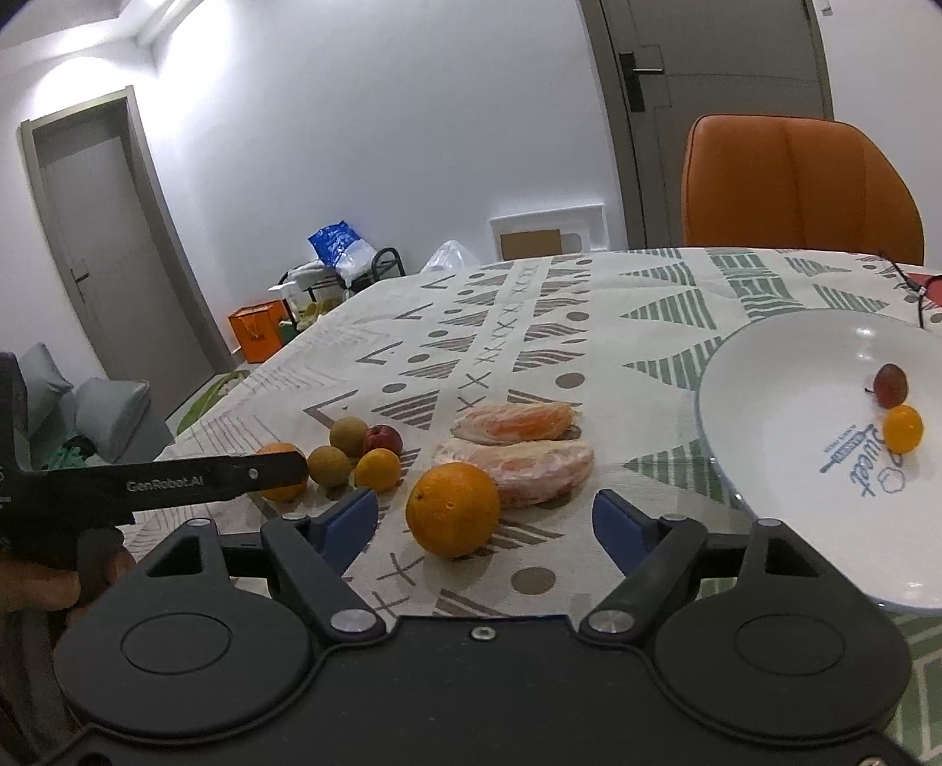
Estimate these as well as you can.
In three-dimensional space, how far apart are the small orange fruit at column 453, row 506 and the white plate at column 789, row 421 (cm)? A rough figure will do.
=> 18 cm
